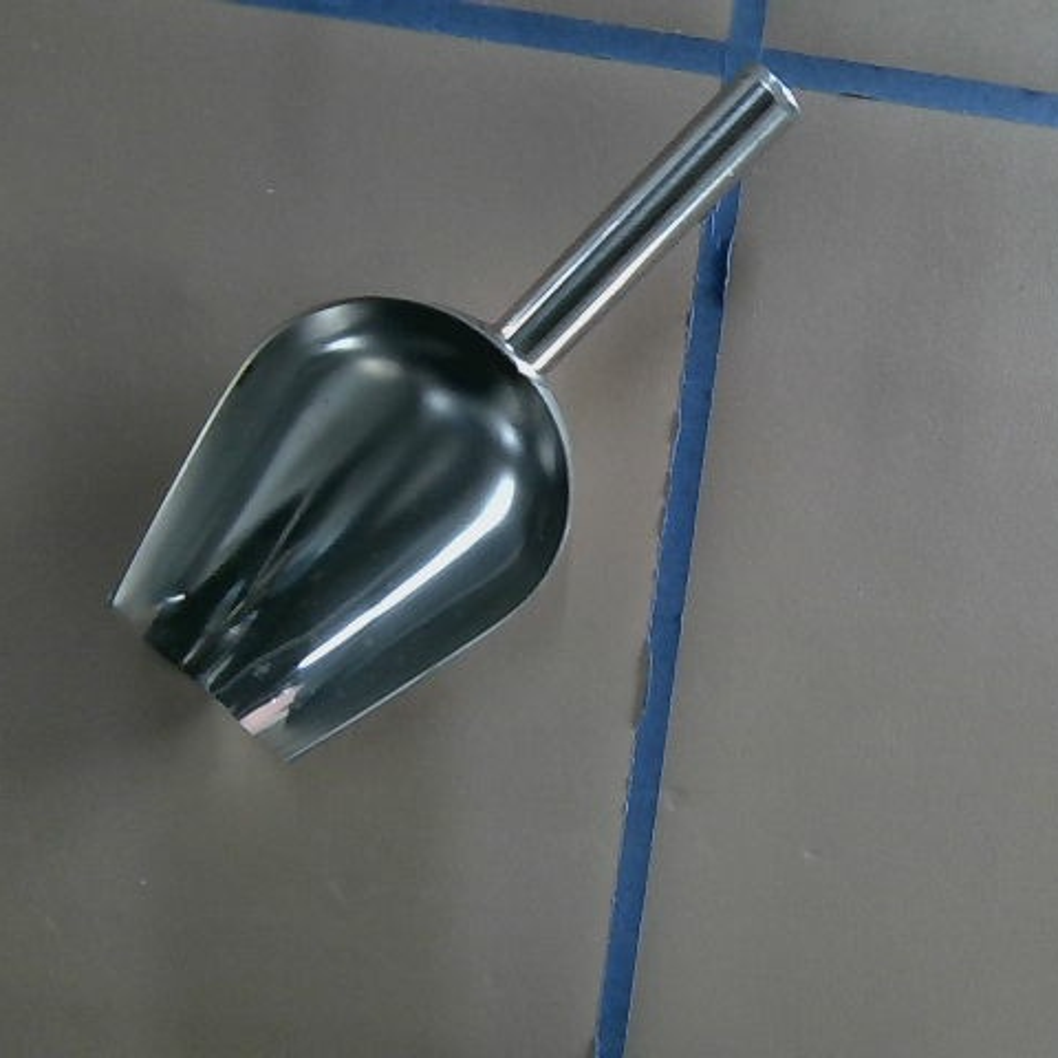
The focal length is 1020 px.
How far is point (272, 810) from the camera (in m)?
0.325
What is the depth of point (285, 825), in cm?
32.6
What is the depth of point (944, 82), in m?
0.306
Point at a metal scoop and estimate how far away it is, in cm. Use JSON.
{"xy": [366, 505], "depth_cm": 28.6}
